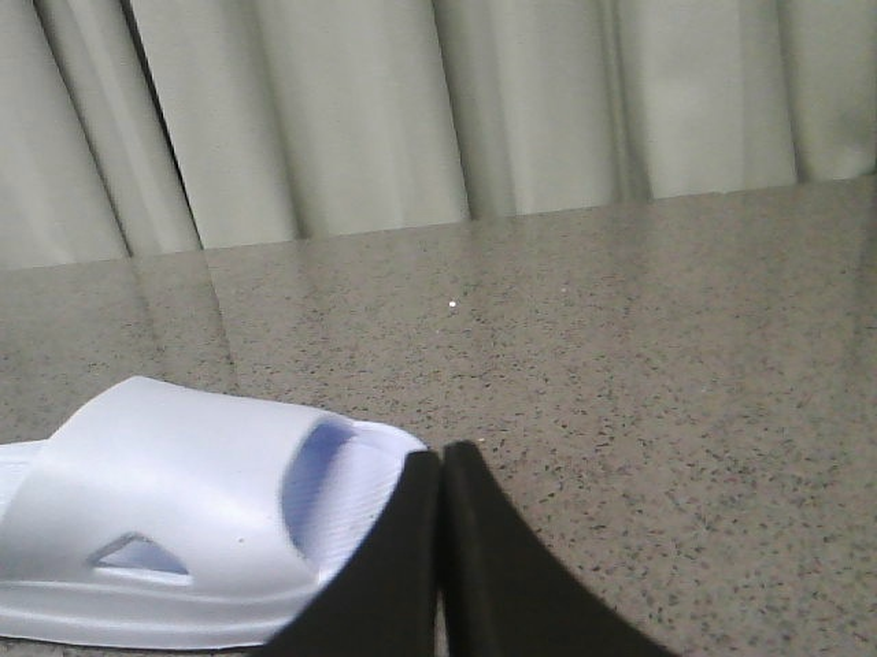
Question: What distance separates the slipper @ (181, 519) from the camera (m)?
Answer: 0.201

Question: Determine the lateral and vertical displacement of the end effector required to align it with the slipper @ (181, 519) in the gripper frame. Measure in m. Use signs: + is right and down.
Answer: (-0.077, 0.057)

